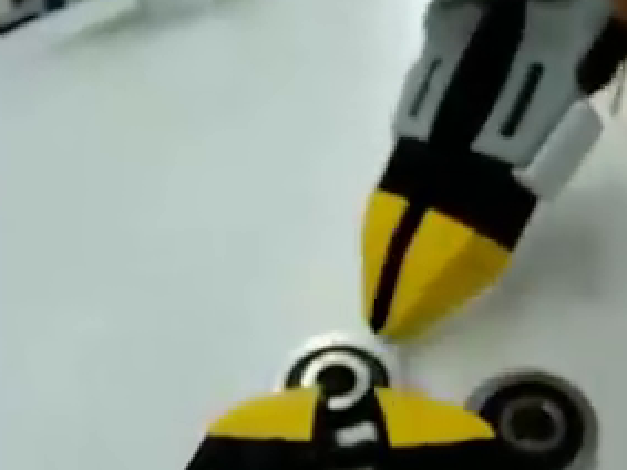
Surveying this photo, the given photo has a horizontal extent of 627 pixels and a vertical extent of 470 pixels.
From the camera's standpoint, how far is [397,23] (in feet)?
1.613

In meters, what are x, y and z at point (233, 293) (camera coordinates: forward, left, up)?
(0.194, 0.033, -0.025)

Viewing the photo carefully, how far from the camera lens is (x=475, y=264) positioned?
0.136 meters

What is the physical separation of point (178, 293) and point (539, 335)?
0.479 feet

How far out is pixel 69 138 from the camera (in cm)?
33.8

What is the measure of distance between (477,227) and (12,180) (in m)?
0.317

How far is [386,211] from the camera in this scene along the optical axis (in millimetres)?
159

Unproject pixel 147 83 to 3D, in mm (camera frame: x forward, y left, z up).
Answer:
(418, 162, 142)

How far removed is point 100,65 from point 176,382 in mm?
469

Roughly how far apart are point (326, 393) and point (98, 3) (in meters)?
1.154

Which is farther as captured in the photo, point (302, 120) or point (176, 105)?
point (176, 105)

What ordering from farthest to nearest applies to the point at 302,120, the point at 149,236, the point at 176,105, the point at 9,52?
the point at 9,52 → the point at 176,105 → the point at 302,120 → the point at 149,236

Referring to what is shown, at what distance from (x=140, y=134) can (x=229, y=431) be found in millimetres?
279

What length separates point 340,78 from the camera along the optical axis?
36.7 centimetres

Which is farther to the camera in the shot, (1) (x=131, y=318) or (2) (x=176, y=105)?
(2) (x=176, y=105)

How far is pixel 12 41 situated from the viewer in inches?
31.37

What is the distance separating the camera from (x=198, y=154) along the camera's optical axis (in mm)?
290

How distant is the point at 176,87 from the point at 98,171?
0.140m

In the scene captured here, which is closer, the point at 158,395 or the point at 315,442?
the point at 315,442

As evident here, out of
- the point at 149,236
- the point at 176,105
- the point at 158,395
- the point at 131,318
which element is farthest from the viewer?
the point at 176,105

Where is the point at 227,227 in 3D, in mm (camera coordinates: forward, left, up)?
(229, 42, 3)

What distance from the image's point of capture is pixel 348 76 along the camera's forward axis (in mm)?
369

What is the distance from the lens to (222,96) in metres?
0.364
